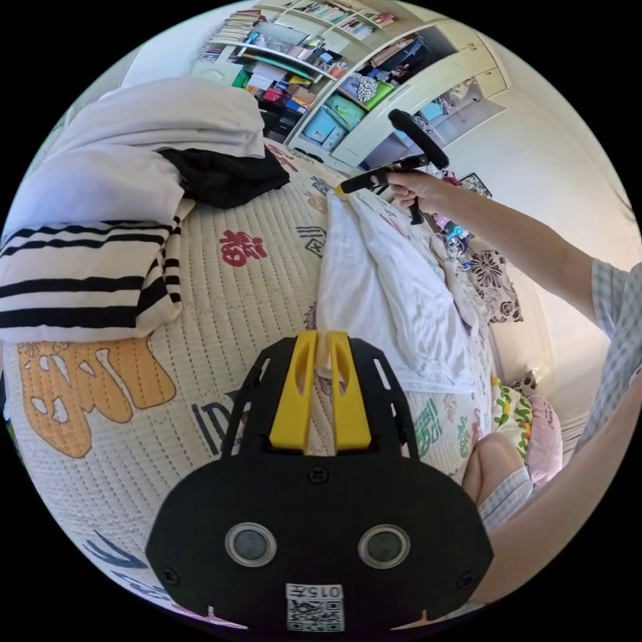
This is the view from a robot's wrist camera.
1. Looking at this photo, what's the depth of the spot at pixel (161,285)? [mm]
About 104mm from the camera.
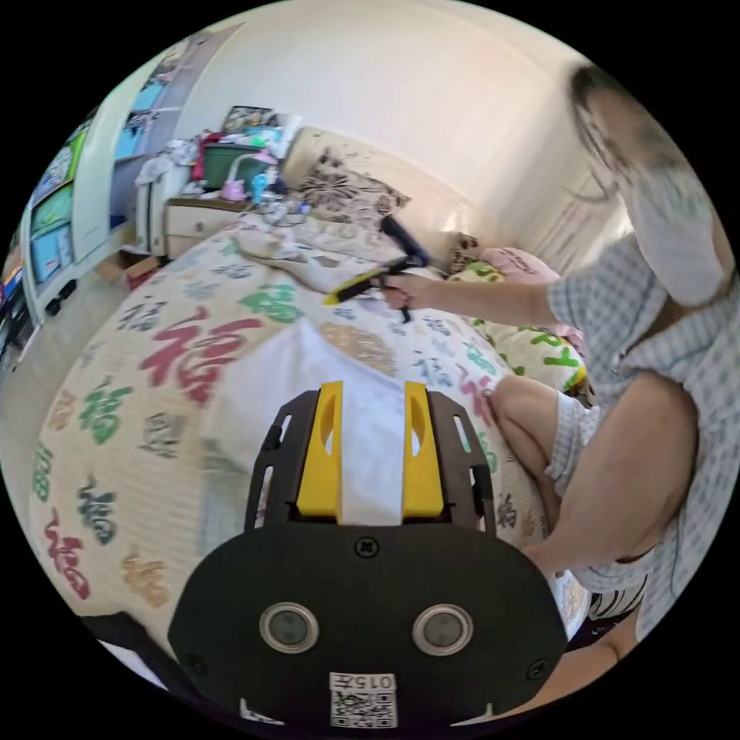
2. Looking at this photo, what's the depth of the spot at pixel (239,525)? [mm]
About 206mm from the camera.
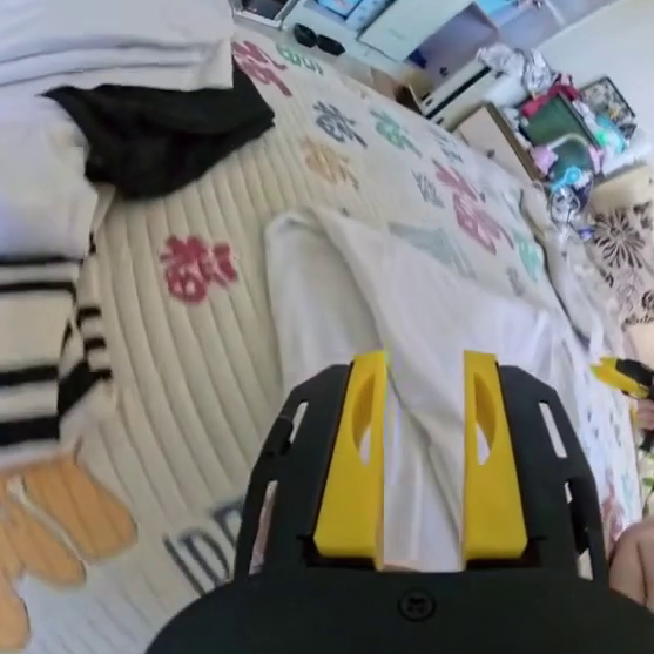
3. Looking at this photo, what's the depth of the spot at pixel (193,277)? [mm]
About 231mm from the camera.
